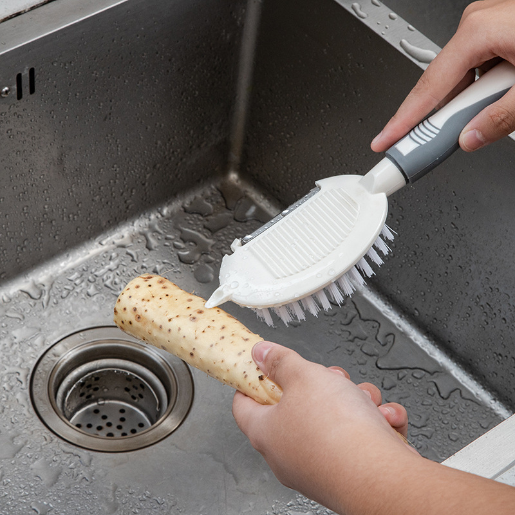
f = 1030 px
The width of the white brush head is 58 mm.
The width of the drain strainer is 115 mm.
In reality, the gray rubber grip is 24 mm wide.
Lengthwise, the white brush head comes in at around 119 mm.
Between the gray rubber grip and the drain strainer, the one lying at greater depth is the drain strainer.
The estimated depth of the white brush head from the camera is 584 mm.
